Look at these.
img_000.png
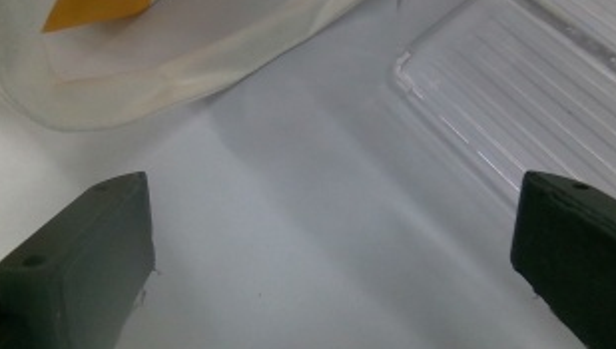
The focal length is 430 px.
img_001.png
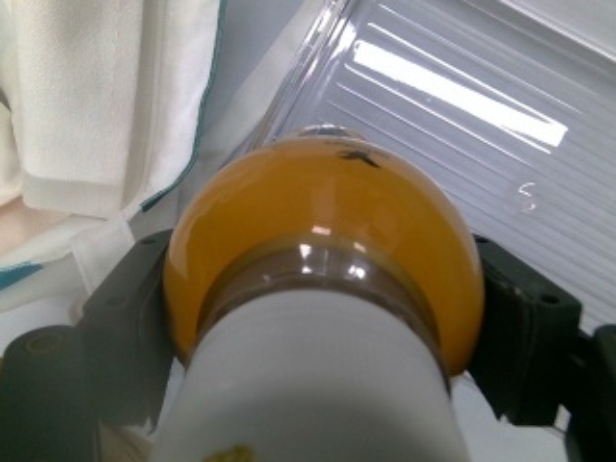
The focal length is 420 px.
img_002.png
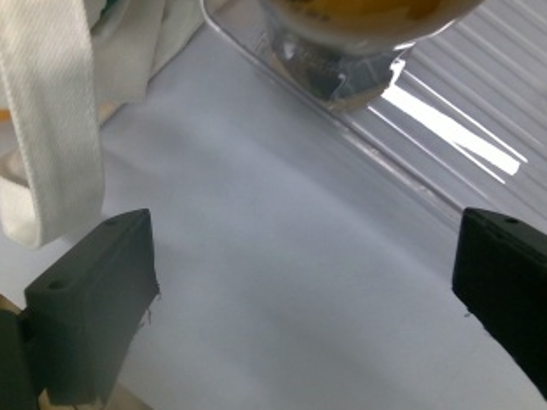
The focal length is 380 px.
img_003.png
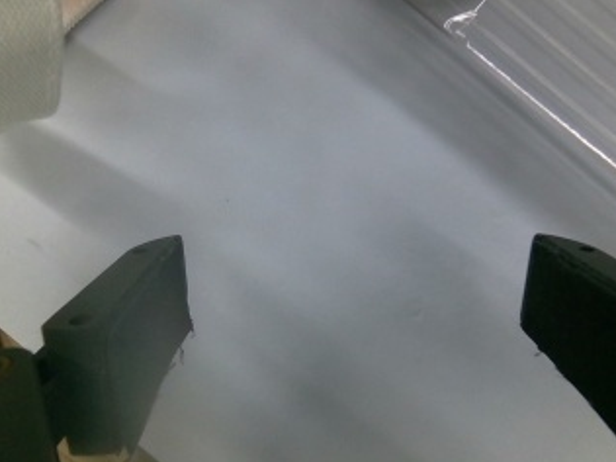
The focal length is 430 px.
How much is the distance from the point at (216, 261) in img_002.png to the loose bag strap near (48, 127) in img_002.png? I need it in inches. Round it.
4 in
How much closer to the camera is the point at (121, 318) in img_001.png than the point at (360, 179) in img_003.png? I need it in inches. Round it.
3 in
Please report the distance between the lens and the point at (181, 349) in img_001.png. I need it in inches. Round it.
3 in
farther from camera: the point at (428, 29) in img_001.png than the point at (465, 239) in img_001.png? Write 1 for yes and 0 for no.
1
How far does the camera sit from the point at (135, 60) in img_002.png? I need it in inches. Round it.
7 in
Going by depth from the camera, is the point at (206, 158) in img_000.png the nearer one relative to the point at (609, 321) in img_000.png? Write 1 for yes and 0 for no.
0
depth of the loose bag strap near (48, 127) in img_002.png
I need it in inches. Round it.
5 in
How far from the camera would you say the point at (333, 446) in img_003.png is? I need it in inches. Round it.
6 in
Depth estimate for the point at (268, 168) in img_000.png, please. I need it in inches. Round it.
6 in
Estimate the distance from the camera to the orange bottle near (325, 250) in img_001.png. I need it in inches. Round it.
3 in
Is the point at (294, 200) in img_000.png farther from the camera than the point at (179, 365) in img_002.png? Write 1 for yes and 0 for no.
0
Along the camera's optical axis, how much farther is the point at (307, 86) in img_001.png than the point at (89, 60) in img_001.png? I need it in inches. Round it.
3 in
